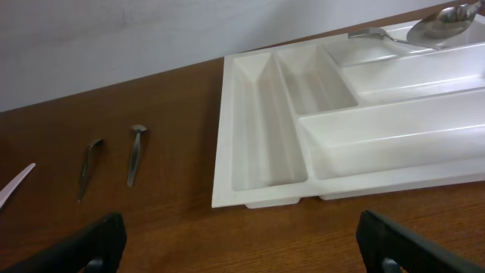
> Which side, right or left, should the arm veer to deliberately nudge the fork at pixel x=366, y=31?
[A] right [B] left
[A]
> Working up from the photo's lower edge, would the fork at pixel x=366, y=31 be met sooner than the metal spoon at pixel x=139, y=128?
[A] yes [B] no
[B]
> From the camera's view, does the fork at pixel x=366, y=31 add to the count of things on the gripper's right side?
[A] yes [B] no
[A]
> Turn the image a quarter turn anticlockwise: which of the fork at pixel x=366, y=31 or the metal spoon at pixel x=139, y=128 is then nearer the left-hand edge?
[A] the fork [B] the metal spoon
[A]
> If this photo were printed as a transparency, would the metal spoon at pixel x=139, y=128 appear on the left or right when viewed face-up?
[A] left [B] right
[A]
